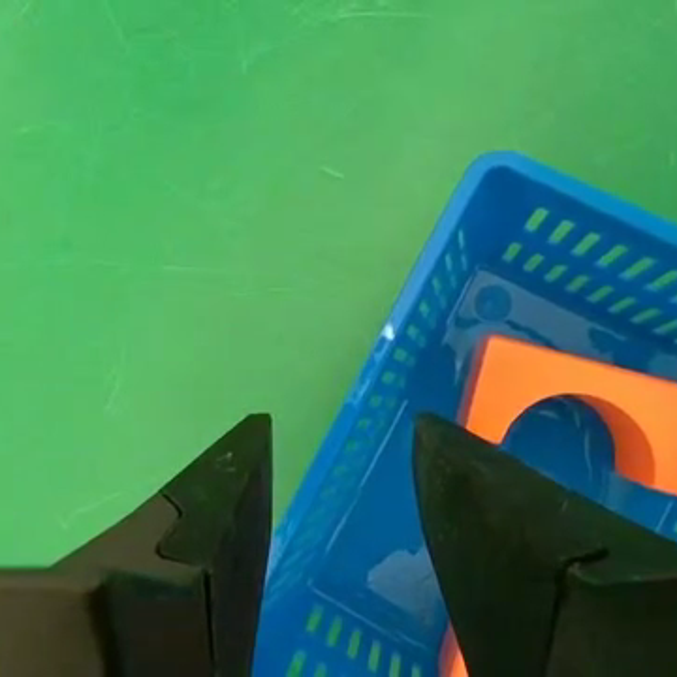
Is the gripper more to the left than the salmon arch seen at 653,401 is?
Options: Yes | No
Yes
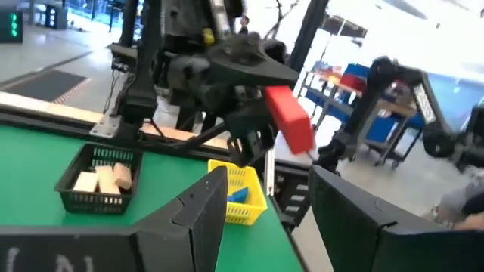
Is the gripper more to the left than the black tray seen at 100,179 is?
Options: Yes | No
No
